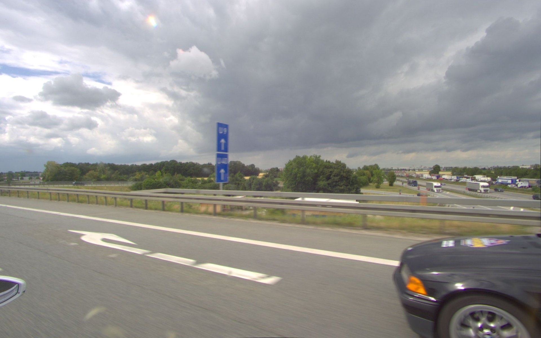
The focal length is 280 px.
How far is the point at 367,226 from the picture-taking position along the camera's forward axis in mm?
8437

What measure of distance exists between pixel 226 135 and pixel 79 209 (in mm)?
7461

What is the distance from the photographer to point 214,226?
327 inches

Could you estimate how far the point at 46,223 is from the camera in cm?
884

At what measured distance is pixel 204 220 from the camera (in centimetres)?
933

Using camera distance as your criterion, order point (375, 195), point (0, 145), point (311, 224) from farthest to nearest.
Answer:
point (0, 145) > point (311, 224) > point (375, 195)

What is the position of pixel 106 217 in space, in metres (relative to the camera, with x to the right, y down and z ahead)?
(-6.03, 1.52, 10.17)

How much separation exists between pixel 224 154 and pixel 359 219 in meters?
6.25

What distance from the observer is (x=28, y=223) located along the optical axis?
29.0 ft

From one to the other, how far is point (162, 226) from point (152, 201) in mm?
6859

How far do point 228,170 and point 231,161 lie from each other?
0.43m

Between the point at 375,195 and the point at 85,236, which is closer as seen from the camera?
the point at 85,236

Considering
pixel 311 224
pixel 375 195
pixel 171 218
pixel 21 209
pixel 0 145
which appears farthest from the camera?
pixel 0 145

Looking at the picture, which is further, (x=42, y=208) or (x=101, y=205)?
(x=101, y=205)

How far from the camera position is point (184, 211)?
12.5 m

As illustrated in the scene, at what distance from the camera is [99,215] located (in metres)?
10.5

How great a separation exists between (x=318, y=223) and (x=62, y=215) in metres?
9.68

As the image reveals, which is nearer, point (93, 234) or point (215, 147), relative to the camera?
point (93, 234)

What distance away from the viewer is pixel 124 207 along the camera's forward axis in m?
14.1

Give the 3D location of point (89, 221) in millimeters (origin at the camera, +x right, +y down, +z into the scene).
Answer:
(-6049, 1513, 9241)

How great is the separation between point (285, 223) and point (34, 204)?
1470cm

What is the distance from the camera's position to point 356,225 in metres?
8.84

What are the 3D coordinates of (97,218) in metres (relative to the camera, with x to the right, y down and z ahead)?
(-6.11, 1.51, 9.74)
